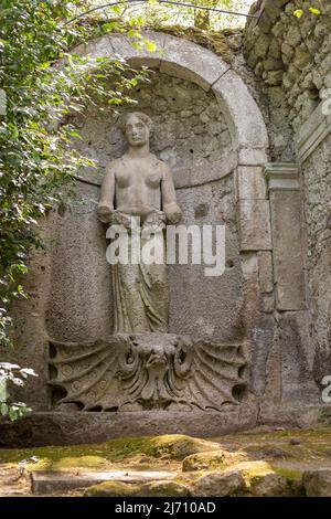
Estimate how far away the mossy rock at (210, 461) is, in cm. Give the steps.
Edge pixels: (181, 464), (247, 456)
Real span ~ 35.3 cm
Apparent span = sqrt((247 - 181)**2 + (464 - 456)**2) = 66 px
Focal length ~ 730 px
Distance = focal length * real span / apparent span = 730 * 35.3 / 66 = 390.4 cm
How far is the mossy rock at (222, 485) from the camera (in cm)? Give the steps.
Edge pixels: (192, 486), (245, 482)
Real span ~ 23.5 cm
Apparent span = sqrt((245 - 192)**2 + (486 - 482)**2) = 53 px
Distance = focal length * real span / apparent span = 730 * 23.5 / 53 = 323.7 cm
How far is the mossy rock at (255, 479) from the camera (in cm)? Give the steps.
Edge pixels: (229, 493), (290, 493)
Real span ~ 28.0 cm
Apparent span = 290 - 229 = 61 px
Distance = focal length * real span / apparent span = 730 * 28.0 / 61 = 335.1 cm
